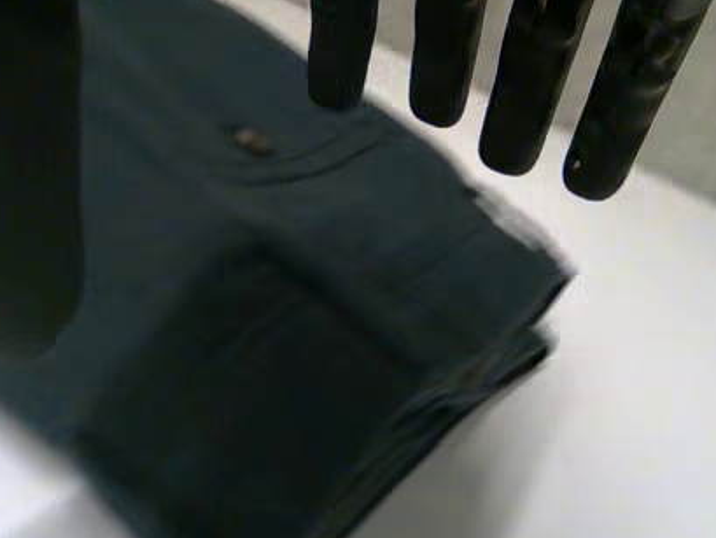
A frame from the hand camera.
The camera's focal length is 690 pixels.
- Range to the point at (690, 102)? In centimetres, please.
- Roughly 61.4 cm.
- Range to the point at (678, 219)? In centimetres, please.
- Roughly 55.7 cm.
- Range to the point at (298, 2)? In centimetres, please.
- Roughly 74.3 cm.
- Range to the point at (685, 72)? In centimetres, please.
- Roughly 61.0 cm.
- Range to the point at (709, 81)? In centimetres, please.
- Roughly 60.4 cm.
